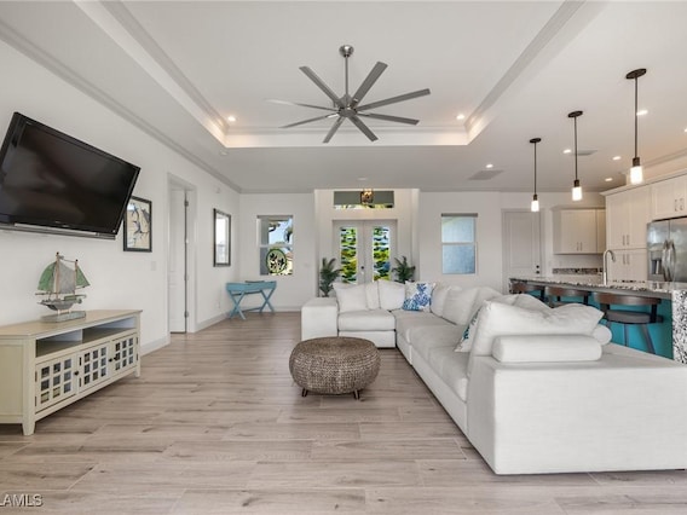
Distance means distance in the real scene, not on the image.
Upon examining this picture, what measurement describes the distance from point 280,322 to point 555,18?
17.8ft

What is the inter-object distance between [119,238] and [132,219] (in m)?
0.29

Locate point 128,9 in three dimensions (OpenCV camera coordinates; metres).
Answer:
(-1.49, -1.72, 2.35)

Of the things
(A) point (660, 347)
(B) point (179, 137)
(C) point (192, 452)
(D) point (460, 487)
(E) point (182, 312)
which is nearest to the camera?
(D) point (460, 487)

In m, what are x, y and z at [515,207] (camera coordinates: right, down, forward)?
(3.70, -1.08, 7.24)

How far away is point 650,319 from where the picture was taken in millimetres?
2789

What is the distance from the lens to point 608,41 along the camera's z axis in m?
2.32

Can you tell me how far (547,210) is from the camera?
723cm

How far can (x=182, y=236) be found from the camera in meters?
5.22

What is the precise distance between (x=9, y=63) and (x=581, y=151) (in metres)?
6.17

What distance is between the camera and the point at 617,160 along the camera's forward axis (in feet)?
17.1

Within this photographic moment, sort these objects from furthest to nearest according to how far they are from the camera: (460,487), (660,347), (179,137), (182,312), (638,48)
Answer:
(182,312)
(179,137)
(660,347)
(638,48)
(460,487)

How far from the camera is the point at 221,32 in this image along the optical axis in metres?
2.61

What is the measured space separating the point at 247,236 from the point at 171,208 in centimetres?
240

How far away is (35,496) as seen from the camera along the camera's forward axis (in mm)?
1552

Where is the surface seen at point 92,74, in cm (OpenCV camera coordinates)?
(-204, -149, 277)

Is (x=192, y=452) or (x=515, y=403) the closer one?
(x=515, y=403)

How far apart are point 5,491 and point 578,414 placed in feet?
8.88

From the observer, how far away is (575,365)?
1633 millimetres

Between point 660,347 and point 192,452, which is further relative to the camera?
point 660,347

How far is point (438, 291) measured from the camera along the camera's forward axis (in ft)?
13.5

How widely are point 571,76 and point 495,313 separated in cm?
227

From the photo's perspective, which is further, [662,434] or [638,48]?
[638,48]
